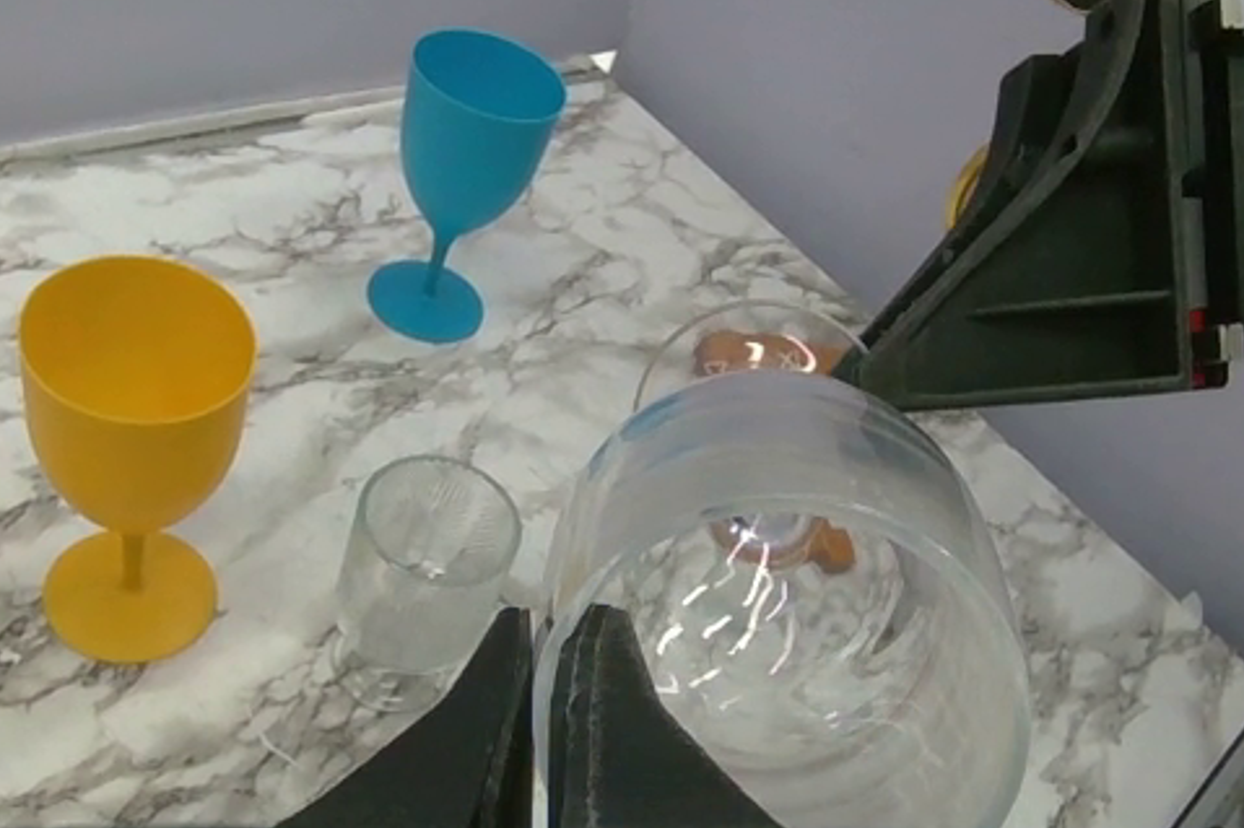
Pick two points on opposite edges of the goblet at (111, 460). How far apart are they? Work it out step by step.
Real size ≈ 6.6 cm
Edge pixels: (40, 460), (232, 460)
Apparent size = 232 - 40 = 192 px
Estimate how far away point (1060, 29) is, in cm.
75.2
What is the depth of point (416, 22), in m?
0.849
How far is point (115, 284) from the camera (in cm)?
42.4
